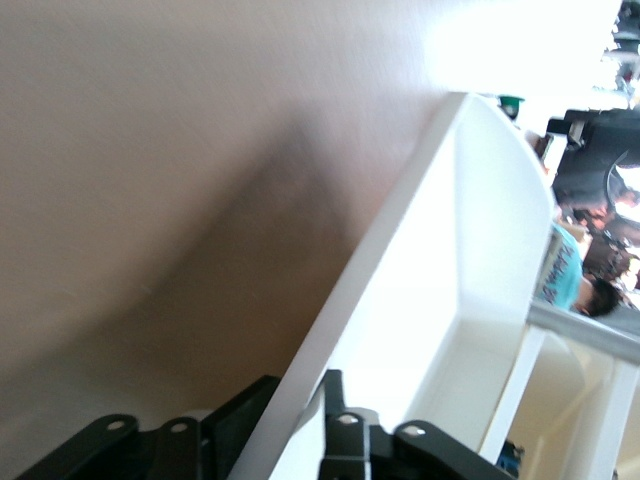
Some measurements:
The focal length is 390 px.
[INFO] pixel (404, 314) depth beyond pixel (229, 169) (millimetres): 88
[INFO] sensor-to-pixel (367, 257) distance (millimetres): 144
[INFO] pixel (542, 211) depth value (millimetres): 261
